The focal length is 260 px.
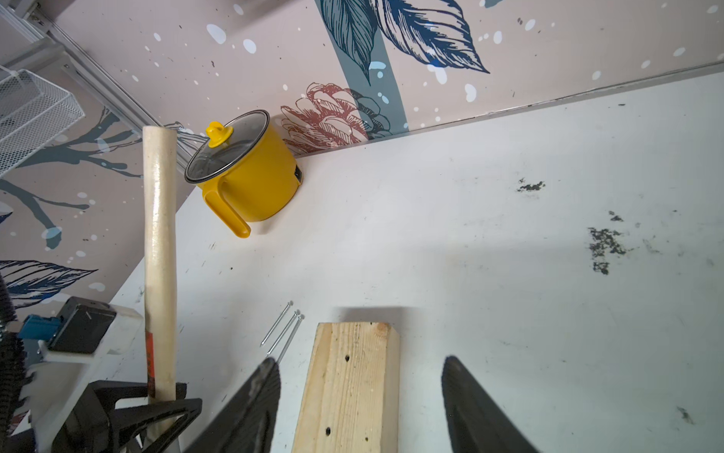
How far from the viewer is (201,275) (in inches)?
18.48

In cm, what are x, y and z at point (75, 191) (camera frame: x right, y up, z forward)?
(-62.2, 7.0, 55.3)

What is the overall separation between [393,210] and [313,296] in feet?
0.517

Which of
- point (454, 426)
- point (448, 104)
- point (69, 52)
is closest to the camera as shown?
point (454, 426)

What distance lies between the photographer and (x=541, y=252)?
0.870 feet

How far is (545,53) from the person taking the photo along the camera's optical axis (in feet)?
1.187

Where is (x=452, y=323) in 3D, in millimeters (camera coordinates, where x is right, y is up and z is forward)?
(90, -90, 261)

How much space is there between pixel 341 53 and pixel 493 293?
0.409 meters

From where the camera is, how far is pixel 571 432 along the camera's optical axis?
18.9 centimetres

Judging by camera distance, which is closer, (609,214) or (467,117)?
(609,214)

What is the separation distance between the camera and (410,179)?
0.397 m

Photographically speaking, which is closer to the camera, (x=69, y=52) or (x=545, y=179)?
(x=545, y=179)

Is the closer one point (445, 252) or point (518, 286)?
point (518, 286)

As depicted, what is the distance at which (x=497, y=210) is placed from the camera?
1.021ft

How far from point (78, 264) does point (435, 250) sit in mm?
747

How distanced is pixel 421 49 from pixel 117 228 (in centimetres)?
76.0

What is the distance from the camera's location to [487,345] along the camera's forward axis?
239mm

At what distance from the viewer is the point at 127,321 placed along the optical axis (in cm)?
21.1

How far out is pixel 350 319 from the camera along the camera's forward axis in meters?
0.307

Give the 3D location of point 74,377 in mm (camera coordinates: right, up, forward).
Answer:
(-209, -102, 188)

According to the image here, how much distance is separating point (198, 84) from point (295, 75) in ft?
0.783

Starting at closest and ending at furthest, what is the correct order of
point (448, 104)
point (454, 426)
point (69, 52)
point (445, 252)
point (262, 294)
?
1. point (454, 426)
2. point (445, 252)
3. point (262, 294)
4. point (448, 104)
5. point (69, 52)

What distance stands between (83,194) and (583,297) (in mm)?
887
